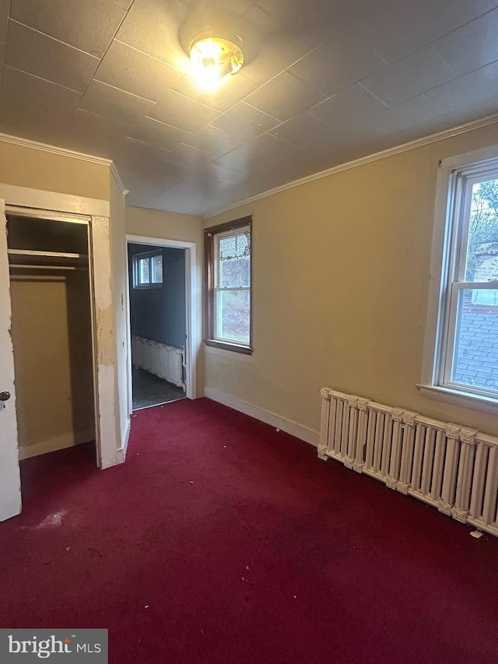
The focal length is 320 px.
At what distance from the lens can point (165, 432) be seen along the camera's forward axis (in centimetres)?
350

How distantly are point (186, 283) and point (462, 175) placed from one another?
3.29m

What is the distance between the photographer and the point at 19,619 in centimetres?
145

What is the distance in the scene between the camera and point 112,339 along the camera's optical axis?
106 inches

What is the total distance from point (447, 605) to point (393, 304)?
1.81m

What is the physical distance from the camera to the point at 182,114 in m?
1.89

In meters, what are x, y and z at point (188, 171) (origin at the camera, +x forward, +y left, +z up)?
(2.79, 0.53, 1.41)

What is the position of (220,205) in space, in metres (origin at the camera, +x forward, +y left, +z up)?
(3.92, 0.35, 1.56)

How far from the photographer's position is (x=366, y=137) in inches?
87.0

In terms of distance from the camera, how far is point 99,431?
8.88 ft

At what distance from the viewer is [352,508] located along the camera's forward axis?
88.8 inches

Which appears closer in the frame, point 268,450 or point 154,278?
point 268,450

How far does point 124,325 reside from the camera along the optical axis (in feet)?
11.2

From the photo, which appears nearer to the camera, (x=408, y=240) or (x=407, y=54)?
(x=407, y=54)

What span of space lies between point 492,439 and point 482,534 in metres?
0.63

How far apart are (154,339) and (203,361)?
158 cm

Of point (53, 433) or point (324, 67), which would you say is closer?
point (324, 67)

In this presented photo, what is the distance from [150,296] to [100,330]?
10.9ft

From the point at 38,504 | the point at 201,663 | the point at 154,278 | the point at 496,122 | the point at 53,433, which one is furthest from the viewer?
the point at 154,278

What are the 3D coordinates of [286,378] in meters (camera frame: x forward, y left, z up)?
(3.42, -0.41, -0.50)

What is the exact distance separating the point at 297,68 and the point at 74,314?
269cm

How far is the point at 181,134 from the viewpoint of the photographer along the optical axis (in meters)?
2.13

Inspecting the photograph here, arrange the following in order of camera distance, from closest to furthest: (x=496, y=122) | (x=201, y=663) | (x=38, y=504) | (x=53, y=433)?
(x=201, y=663), (x=496, y=122), (x=38, y=504), (x=53, y=433)
